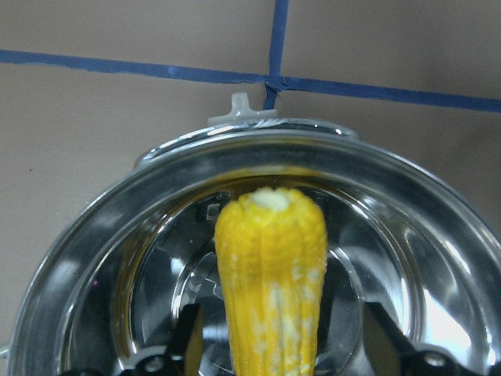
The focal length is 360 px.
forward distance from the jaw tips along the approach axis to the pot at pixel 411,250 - 5 centimetres
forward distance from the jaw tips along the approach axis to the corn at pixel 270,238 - 3 centimetres
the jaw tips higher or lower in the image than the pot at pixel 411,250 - Lower
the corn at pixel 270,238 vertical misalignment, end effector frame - 3 centimetres up
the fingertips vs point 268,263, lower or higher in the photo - Lower
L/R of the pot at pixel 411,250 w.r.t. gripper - Right
